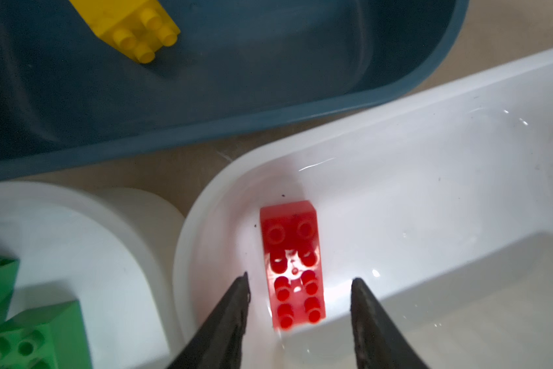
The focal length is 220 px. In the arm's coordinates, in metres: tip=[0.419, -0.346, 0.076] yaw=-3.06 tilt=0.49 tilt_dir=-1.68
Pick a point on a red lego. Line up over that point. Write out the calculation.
Red lego: at (287, 220)
Going straight down, the gripper lands at: (293, 262)
Error right in the picture ≈ -0.003 m
Error up in the picture ≈ 0.022 m
Picture right, in the arm's axes = (cos(yaw), sin(yaw)) = (cos(-3.06), sin(-3.06)) = (-0.997, -0.082)
Picture up, in the arm's axes = (-sin(yaw), cos(yaw)) = (0.082, -0.997)
Move = error right · picture right + error up · picture up = -0.003 · (-0.997, -0.082) + 0.022 · (0.082, -0.997) = (0.005, -0.022) m
Target = tip + move = (0.419, -0.346) + (0.005, -0.022) = (0.424, -0.368) m
Distance to move = √(0.005² + (-0.022)²) = 0.023 m
Lined up to begin with (within 0.02 m)? 0.023 ≥ 0.02, so no
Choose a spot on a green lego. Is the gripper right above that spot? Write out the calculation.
Green lego: at (43, 340)
Going straight down, the gripper lands at: (293, 262)
Error right in the picture ≈ -0.133 m
Error up in the picture ≈ -0.037 m
Picture right, in the arm's axes = (cos(yaw), sin(yaw)) = (cos(-3.06), sin(-3.06)) = (-0.997, -0.082)
Picture up, in the arm's axes = (-sin(yaw), cos(yaw)) = (0.082, -0.997)
Move = error right · picture right + error up · picture up = -0.133 · (-0.997, -0.082) + (-0.037) · (0.082, -0.997) = (0.130, 0.048) m
Target = tip + move = (0.419, -0.346) + (0.130, 0.048) = (0.549, -0.298) m
Distance to move = √(0.130² + 0.048²) = 0.139 m
Lined up (within 0.02 m)? 0.139 ≥ 0.02, so no
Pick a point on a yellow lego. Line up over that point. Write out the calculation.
Yellow lego: at (115, 3)
Going straight down, the gripper lands at: (293, 262)
Error right in the picture ≈ -0.084 m
Error up in the picture ≈ 0.122 m
Picture right, in the arm's axes = (cos(yaw), sin(yaw)) = (cos(-3.06), sin(-3.06)) = (-0.997, -0.082)
Picture up, in the arm's axes = (-sin(yaw), cos(yaw)) = (0.082, -0.997)
Move = error right · picture right + error up · picture up = -0.084 · (-0.997, -0.082) + 0.122 · (0.082, -0.997) = (0.094, -0.115) m
Target = tip + move = (0.419, -0.346) + (0.094, -0.115) = (0.513, -0.461) m
Distance to move = √(0.094² + (-0.115)²) = 0.149 m
Lined up to begin with (within 0.02 m)? 0.149 ≥ 0.02, so no
